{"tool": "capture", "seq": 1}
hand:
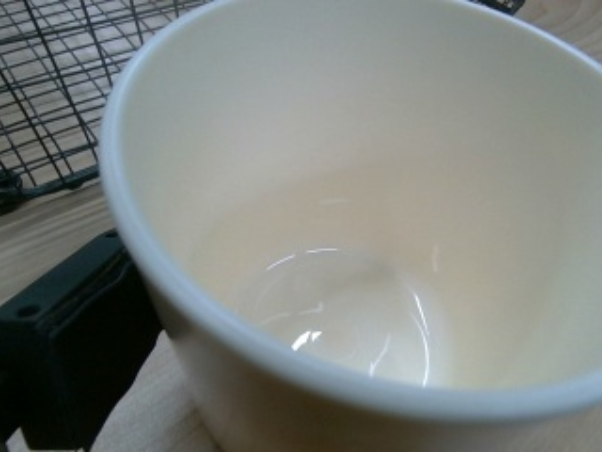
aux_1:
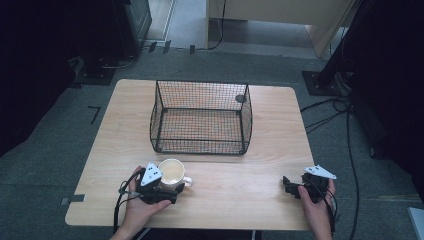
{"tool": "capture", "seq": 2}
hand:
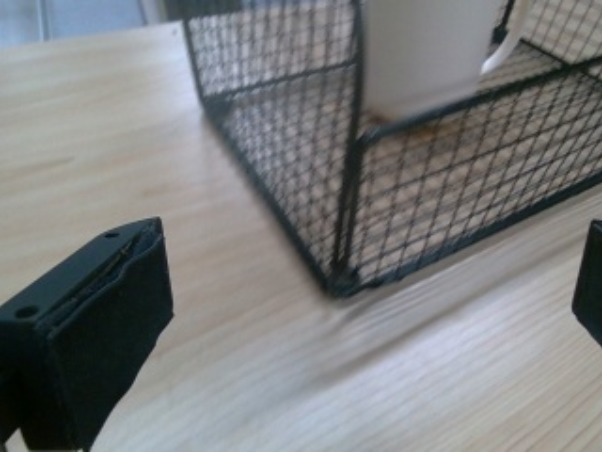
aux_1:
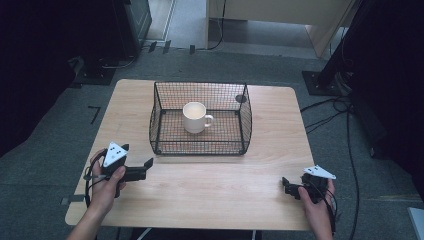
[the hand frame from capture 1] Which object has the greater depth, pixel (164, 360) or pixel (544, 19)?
Pixel (544, 19).
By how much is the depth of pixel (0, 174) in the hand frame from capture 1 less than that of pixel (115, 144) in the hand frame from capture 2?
131 mm.
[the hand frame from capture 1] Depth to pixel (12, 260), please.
Around 145 mm.
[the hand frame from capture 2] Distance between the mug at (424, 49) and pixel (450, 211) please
Around 98 mm.
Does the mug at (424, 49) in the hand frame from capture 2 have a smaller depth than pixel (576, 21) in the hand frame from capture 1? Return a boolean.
True
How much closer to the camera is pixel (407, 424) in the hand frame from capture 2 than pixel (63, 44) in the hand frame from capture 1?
51 mm.
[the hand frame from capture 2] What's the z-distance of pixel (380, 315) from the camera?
Around 198 mm.
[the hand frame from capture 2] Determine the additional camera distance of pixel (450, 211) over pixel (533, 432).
Around 84 mm.
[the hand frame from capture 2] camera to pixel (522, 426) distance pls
Around 163 mm.
